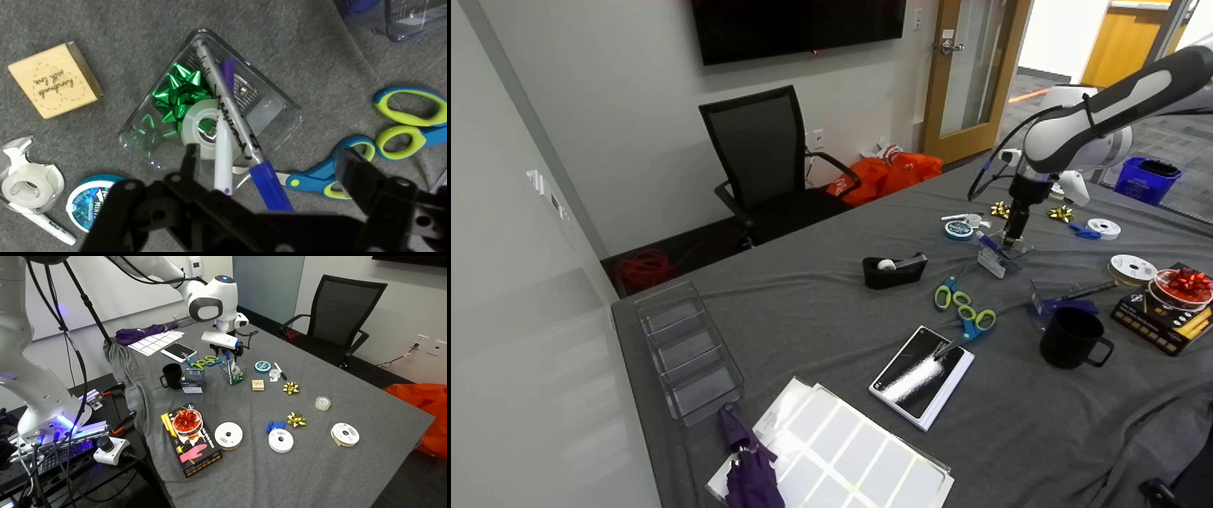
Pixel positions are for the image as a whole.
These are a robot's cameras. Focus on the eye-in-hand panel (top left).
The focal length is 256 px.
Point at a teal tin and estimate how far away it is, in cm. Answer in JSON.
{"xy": [87, 204], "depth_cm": 27.5}
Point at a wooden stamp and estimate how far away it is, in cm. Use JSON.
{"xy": [54, 81], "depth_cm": 21.6}
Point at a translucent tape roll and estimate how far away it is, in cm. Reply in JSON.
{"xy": [190, 122], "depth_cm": 22.3}
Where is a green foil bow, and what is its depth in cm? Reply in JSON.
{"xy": [183, 93], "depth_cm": 22.7}
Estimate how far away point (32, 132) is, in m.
0.258
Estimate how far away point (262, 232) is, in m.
0.075
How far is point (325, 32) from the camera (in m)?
0.240
